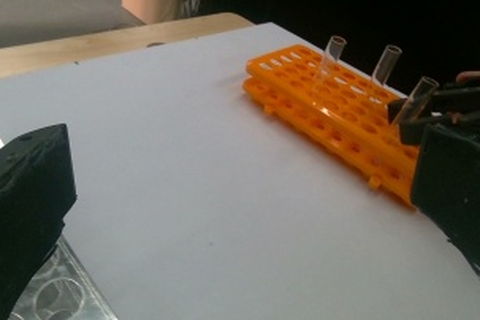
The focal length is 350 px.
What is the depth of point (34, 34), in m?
1.79
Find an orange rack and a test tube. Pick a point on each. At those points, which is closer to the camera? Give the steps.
Orange rack: at (344, 125), depth ≈ 34.4 cm
Test tube: at (417, 102), depth ≈ 30.9 cm
Comparison: 30.9 < 34.4
Closer to the camera: test tube
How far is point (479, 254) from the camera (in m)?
0.07
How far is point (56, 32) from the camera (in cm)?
184.5
